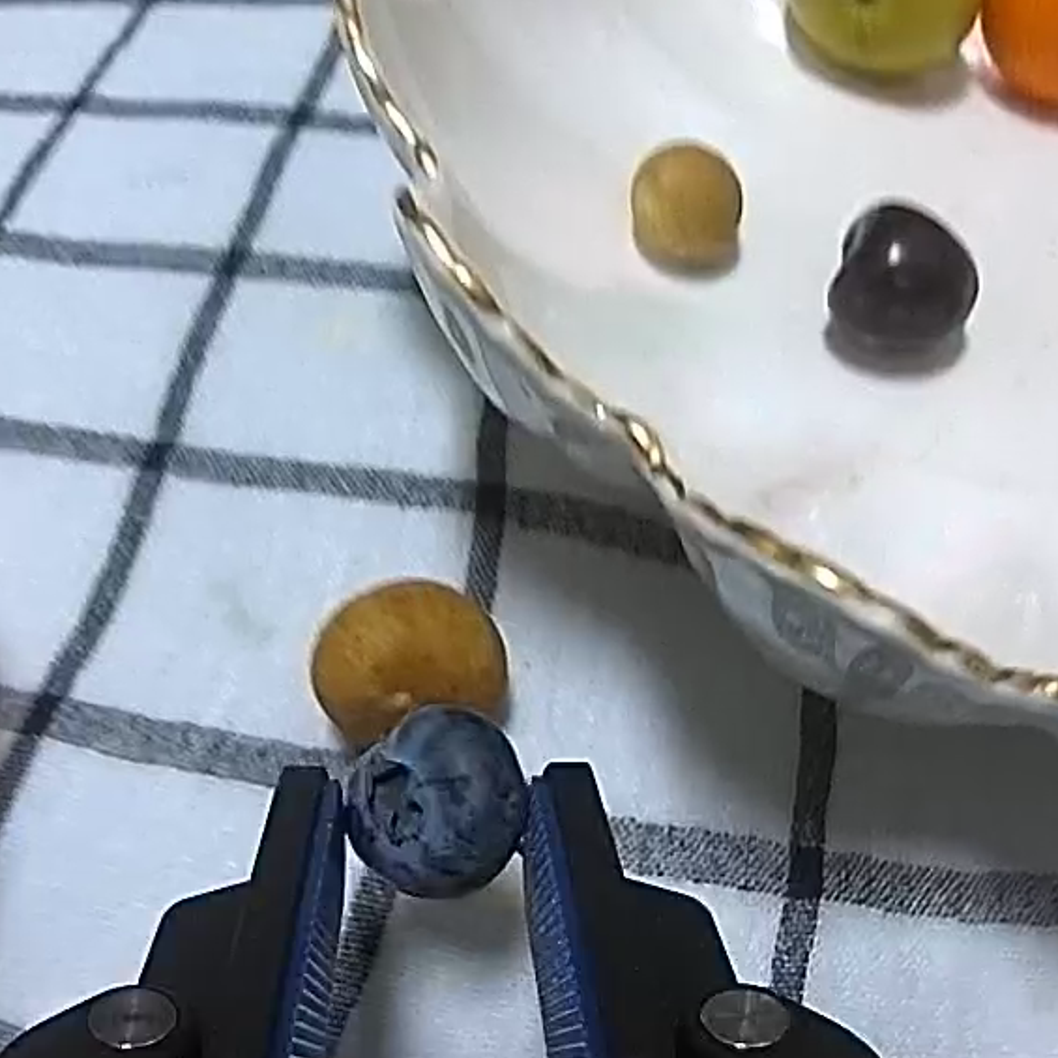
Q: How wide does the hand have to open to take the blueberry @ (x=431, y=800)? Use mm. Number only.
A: 19
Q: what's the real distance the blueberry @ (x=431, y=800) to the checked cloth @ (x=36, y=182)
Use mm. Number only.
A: 200
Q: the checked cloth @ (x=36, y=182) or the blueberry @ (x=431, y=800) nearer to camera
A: blueberry
